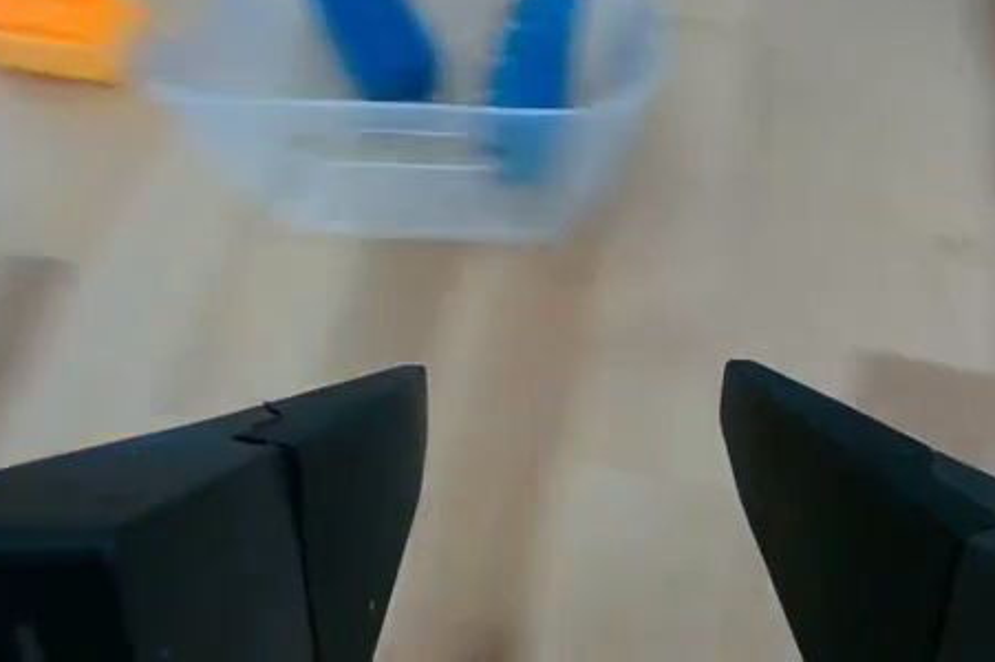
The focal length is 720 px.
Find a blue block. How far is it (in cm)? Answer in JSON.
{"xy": [378, 31], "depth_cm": 26.7}
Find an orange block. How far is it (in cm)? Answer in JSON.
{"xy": [49, 25], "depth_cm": 27.2}
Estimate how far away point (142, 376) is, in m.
0.233
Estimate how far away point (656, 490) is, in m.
0.219
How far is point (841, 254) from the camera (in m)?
0.256
